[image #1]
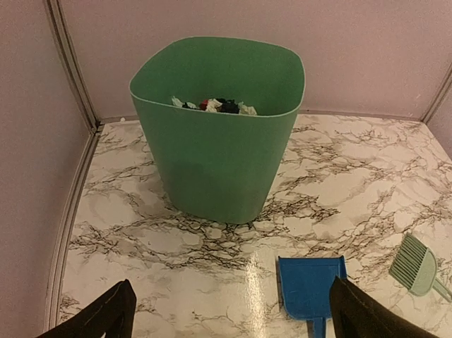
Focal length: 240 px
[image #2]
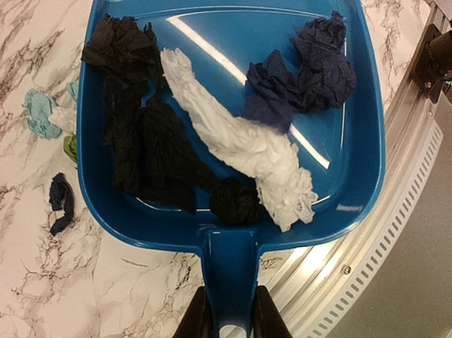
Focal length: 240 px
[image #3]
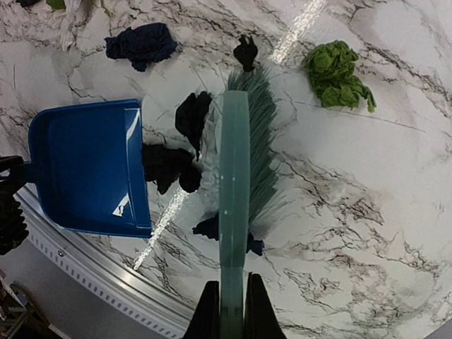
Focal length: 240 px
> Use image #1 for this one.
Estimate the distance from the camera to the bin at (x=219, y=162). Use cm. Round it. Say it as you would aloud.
Twenty-eight centimetres.
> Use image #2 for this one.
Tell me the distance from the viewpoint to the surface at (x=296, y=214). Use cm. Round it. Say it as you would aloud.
Eight centimetres.
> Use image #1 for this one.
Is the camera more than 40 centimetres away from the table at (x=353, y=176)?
Yes.
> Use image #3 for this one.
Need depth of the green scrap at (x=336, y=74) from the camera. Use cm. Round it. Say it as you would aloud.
Thirteen centimetres.
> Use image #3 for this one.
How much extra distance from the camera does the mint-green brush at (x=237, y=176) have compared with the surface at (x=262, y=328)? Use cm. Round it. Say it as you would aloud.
Three centimetres.
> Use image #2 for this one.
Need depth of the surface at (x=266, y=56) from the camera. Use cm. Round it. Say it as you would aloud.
Nine centimetres.
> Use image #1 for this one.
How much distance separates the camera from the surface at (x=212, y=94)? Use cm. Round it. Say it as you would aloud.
Forty-three centimetres.
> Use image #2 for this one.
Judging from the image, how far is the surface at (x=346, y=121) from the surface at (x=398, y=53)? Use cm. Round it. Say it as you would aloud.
Thirty-two centimetres.
